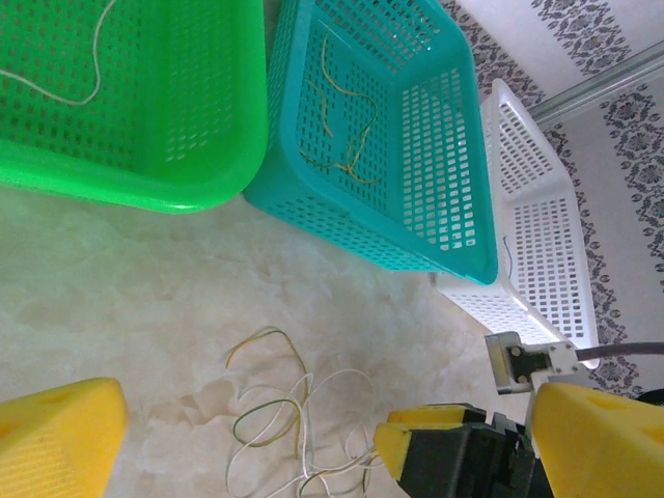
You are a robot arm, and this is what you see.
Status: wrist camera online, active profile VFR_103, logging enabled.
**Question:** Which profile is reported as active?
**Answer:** VFR_103

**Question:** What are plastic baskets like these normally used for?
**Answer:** Holding and sorting small items

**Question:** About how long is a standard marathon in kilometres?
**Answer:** About 42 kilometres

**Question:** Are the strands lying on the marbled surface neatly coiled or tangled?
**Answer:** They are in a loose tangle.

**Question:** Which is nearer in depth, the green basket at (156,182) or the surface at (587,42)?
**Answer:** the green basket at (156,182)

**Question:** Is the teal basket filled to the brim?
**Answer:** No, it holds only a few thin strands.

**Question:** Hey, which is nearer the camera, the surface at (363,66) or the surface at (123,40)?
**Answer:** the surface at (123,40)

